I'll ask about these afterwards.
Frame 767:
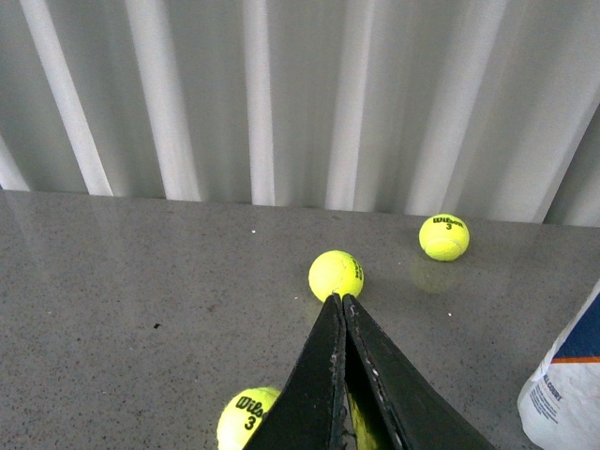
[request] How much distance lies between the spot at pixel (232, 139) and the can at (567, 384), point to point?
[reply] approx. 54.4 centimeters
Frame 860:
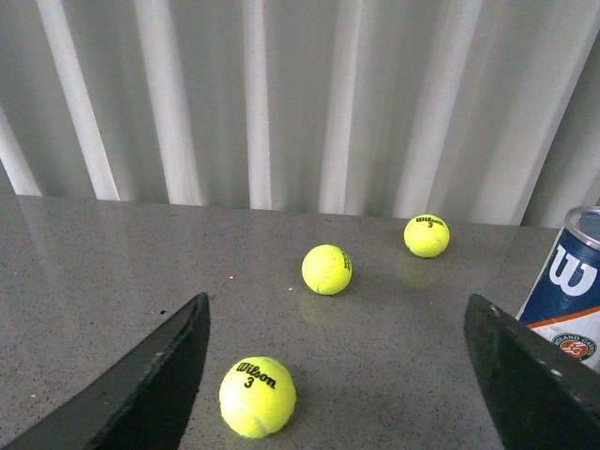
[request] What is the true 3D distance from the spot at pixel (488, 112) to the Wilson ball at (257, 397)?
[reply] approx. 57.1 centimeters
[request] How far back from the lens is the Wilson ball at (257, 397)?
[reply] approx. 31.3 centimeters
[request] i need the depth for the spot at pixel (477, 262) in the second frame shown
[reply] approx. 60.7 centimeters
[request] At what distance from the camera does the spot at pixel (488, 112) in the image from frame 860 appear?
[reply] approx. 61.5 centimeters
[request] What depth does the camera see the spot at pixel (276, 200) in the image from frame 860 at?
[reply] approx. 71.5 centimeters
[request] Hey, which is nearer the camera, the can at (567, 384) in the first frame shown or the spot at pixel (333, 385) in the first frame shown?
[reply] the spot at pixel (333, 385) in the first frame shown
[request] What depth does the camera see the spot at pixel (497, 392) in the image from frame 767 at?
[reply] approx. 37.8 centimeters
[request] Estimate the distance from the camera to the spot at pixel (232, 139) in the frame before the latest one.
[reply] approx. 63.0 centimeters
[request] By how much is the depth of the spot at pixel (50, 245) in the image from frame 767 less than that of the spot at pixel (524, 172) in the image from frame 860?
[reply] 9.5 centimeters
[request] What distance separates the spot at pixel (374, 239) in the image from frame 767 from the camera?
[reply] approx. 59.9 centimeters
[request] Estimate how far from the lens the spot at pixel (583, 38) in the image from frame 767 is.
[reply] approx. 49.1 centimeters
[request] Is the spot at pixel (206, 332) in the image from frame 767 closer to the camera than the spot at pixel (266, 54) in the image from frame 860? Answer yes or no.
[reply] yes
